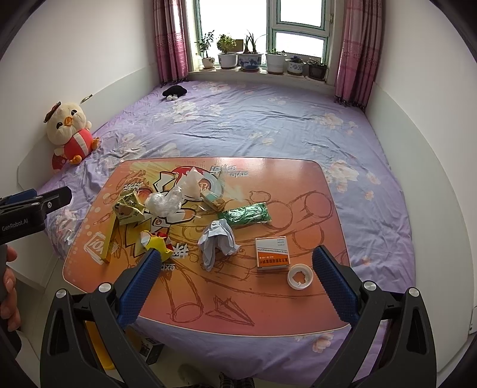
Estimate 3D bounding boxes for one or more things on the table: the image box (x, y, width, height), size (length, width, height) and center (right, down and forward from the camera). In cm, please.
crumpled gray paper: [198, 219, 42, 53], [5.4, 4.9, 5.6], [-3.4, 7.5, 26.2] cm
small cardboard box: [100, 212, 19, 51], [10.0, 2.6, 1.8], [-24.8, 8.6, 28.7] cm
clear crumpled plastic bag: [144, 186, 40, 32], [7.7, 3.3, 4.2], [-13.7, 2.0, 32.6] cm

